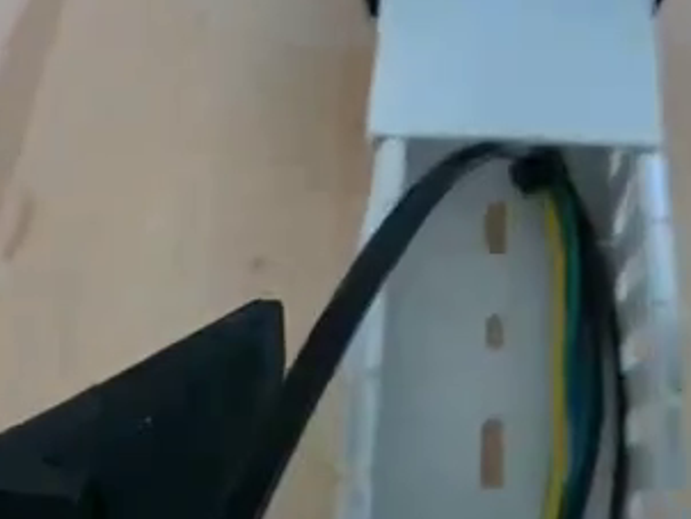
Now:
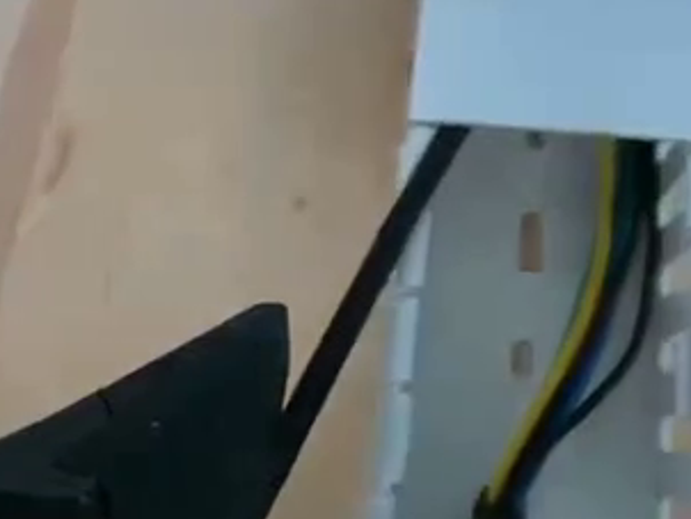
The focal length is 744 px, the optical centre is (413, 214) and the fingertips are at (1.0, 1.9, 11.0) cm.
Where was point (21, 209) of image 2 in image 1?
out of view
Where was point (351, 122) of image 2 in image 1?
[307, 183]
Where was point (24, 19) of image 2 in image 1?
out of view
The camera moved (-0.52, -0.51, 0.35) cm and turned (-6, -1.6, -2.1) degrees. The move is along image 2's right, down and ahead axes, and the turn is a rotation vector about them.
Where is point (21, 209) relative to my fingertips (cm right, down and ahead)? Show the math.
In image 1: out of view, so can't triangulate
Depth by eye ≈ 16.3 cm
Right of the camera = (x − centre x) × depth ÷ focal length = (21 − 413) × 16.3 ÷ 744 = -8.6 cm
Down from the camera = (y − centre y) × depth ÷ focal length = (209 − 214) × 16.3 ÷ 744 = -0.1 cm
Offset = (right, down, depth) − fingertips = (-8.6, -0.1, 16.3) − (1.0, 1.9, 11.0) = (-9.6, -2.0, 5.3) cm
Between the fingers? no
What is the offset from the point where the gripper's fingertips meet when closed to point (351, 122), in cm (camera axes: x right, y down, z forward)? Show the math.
In image 1: (307, 183)
Lens distortion: small
Corrected for the turn = (307, 183) rotated by (6, 1.6, 2.1) degrees = (330, 101)
Shift in x = 330 − 351 = -21 px
Pixels from centre = 330 − 413 = -83 px
Depth = (focal length × move right − pixels from centre × move ahead) ÷ shift = (744 × (-0.52) − (-83) × 0.35) ÷ (-21) = (-386.88 − (-29.05)) ÷ (-21) = -357.83 ÷ (-21) = 17.0 cm
Right of the camera = (x − centre x) × depth ÷ focal length = (351 − 413) × 17.0 ÷ 744 = -1.4 cm
Down from the camera = (y − centre y) × depth ÷ focal length = (122 − 214) × 17.0 ÷ 744 = -2.1 cm
Offset = (right, down, depth) − fingertips = (-1.4, -2.1, 17.0) − (1.0, 1.9, 11.0) = (-2.4, -4.0, 6.0) cm
Between the fingers? no
